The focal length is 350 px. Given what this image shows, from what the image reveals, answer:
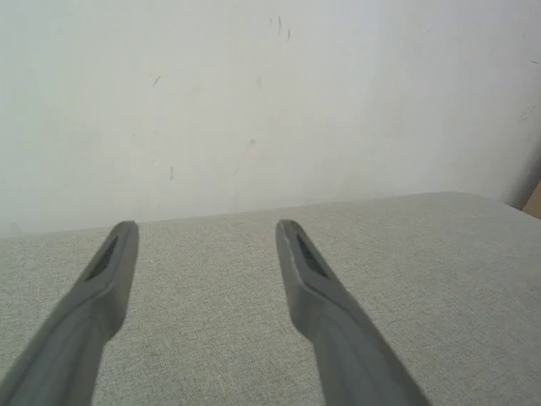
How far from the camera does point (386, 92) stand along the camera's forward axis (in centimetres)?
63.5

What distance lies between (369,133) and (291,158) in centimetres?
17.0

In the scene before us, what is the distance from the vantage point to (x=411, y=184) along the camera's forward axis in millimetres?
803

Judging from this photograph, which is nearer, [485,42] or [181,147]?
[181,147]

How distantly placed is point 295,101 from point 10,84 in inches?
14.84

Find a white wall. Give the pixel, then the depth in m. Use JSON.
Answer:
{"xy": [123, 74], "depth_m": 0.389}

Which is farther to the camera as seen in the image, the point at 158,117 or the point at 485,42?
the point at 485,42

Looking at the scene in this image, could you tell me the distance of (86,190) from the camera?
42.8cm

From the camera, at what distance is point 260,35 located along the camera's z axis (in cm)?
46.1

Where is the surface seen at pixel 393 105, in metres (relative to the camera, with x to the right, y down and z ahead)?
(0.220, -0.177, 0.660)

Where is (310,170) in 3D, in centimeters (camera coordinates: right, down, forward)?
(6.7, -5.6, 62.2)

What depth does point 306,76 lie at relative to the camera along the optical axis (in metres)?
0.529

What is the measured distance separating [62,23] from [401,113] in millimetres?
577

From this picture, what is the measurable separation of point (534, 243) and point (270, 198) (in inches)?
13.59

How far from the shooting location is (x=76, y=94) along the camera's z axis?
370 millimetres

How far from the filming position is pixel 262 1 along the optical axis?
44.2 centimetres

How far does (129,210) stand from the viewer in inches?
18.63

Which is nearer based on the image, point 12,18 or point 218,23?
point 12,18
